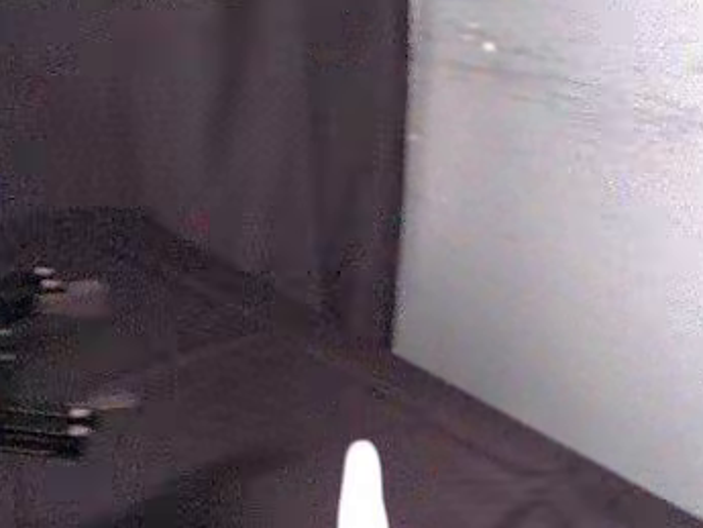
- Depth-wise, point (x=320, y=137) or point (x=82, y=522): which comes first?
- point (x=82, y=522)
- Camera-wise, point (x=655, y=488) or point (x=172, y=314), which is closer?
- point (x=172, y=314)
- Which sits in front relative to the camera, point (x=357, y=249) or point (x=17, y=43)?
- point (x=17, y=43)
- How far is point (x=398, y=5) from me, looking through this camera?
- 865 mm
